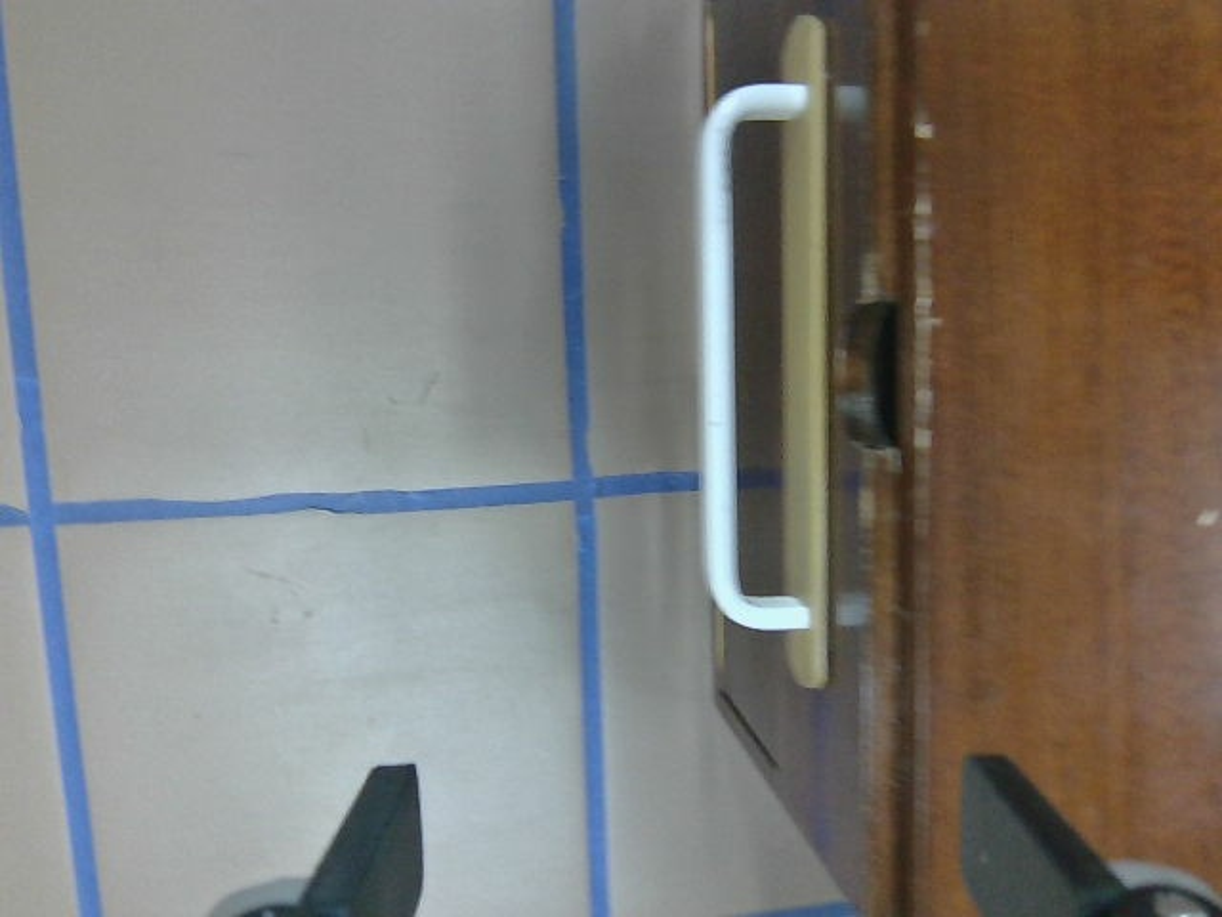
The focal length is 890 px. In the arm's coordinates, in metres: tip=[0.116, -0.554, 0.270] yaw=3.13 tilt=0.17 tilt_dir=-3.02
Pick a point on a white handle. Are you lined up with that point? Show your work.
White handle: at (766, 100)
Going straight down, the gripper lands at: (552, 532)
Gap right in the image ≈ 0.054 m
Gap up in the image ≈ 0.155 m
Image right, in the arm's axes = (cos(yaw), sin(yaw)) = (cos(3.13), sin(3.13)) = (-1.000, 0.012)
Image up, in the arm's axes = (-sin(yaw), cos(yaw)) = (-0.012, -1.000)
Move = gap right × image right + gap up × image up = 0.054 × (-1.000, 0.012) + 0.155 × (-0.012, -1.000) = (-0.056, -0.154) m
New position = tip + move = (0.116, -0.554) + (-0.056, -0.154) = (0.060, -0.708) m
Distance to move = √((-0.056)² + (-0.154)²) = 0.164 m
Lined up (within 0.02 m)? 0.164 ≥ 0.02, so no
